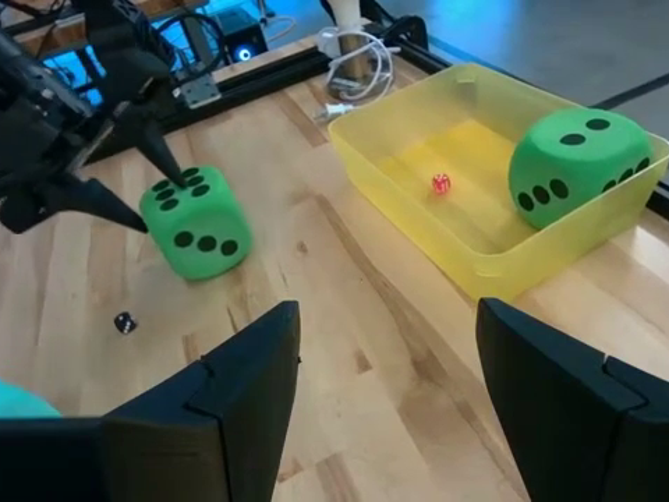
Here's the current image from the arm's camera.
To reach the tiny black cube at [123, 324], the hand has to go left.
In the gripper's forward direction, the gap from the tips to the tiny black cube at [123, 324] measures 26 cm.
